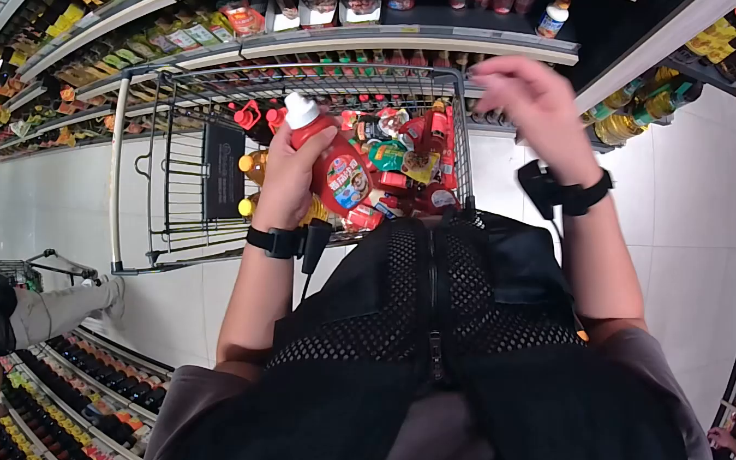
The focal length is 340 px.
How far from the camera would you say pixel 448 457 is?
0.158 metres

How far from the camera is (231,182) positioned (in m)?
0.883

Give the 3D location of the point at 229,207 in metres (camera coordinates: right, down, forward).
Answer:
(-0.391, -0.059, 0.886)

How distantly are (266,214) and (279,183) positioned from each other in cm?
4.1

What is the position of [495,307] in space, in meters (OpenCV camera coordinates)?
(0.109, 0.068, 0.269)

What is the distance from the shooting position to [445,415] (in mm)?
180

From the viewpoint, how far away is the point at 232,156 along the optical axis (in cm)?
88.2

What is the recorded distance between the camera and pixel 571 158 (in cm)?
26.9

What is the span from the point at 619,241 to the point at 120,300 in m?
2.448

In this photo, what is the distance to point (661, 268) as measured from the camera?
1.263m

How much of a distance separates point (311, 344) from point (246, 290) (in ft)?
0.526

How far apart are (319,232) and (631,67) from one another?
0.745 m

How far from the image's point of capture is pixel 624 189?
1.353 meters

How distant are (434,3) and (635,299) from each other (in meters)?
0.782

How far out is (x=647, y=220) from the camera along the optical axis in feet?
4.244

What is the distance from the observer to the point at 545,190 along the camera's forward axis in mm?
329

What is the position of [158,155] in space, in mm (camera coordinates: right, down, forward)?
(-502, -169, 671)

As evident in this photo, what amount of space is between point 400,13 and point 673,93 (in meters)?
0.805
